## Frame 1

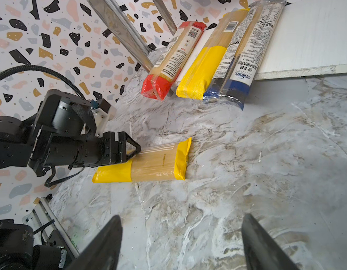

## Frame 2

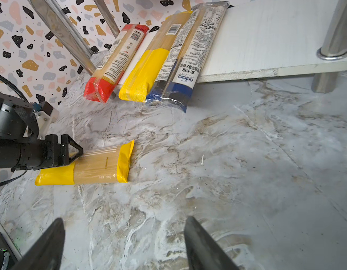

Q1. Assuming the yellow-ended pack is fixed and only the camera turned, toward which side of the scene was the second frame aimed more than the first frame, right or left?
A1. Right.

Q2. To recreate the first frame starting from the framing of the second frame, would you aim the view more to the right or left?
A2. Left.

